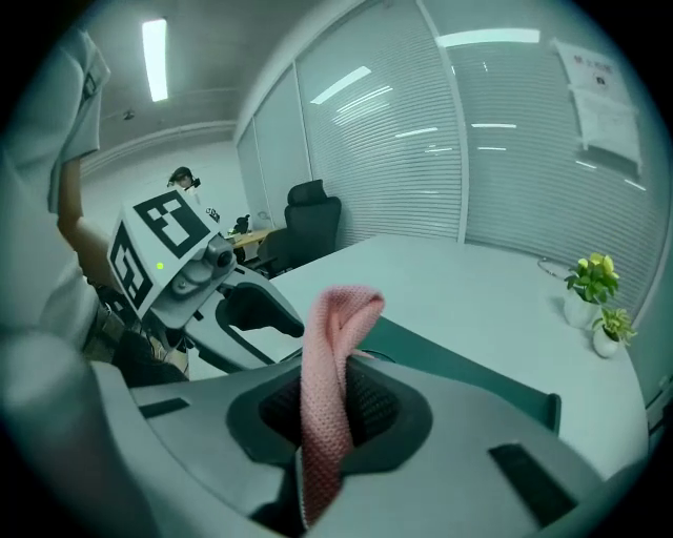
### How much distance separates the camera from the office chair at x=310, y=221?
Its depth is about 1114 millimetres.

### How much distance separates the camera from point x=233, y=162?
Its depth is about 2131 millimetres.

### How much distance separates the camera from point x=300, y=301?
Its depth is about 373 millimetres.

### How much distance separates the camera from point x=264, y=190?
Its depth is about 1848 millimetres.

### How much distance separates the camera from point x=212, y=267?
Its depth is about 119 millimetres.

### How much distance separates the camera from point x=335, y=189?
Its depth is about 1053 millimetres.

